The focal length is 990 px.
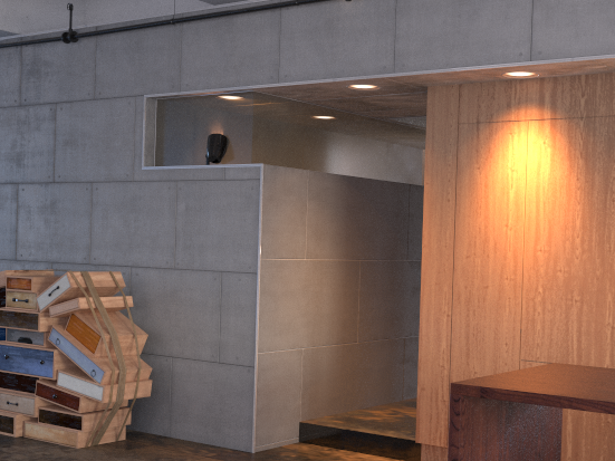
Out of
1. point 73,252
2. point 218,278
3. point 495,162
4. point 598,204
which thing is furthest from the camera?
point 73,252

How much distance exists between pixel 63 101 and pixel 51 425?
2866 millimetres

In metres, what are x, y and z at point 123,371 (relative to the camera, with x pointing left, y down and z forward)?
(1.35, 1.04, 7.36)

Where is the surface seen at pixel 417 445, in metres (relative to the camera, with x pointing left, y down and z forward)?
(-0.80, 1.56, 7.08)

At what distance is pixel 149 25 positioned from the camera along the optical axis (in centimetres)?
798

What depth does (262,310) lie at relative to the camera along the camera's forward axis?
738 centimetres

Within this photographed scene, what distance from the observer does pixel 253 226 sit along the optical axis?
7.38m

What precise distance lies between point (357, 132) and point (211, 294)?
6.77 ft

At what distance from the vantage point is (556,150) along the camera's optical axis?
6442 millimetres

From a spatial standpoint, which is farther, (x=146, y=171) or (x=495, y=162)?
(x=146, y=171)

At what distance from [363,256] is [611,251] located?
8.73ft

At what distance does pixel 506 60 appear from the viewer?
615 cm

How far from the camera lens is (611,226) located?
20.3ft

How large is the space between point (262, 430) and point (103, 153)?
2741mm

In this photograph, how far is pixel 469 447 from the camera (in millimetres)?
4385

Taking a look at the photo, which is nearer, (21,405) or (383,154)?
(21,405)

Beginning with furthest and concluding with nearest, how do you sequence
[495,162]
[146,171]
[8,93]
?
[8,93]
[146,171]
[495,162]

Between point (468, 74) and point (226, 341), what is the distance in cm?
270

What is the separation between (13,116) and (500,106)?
4.68 m

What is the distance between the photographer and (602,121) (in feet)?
20.5

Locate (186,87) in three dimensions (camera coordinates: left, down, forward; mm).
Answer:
(939, -1115, 7846)

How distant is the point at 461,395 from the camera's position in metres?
4.32

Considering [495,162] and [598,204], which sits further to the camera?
[495,162]
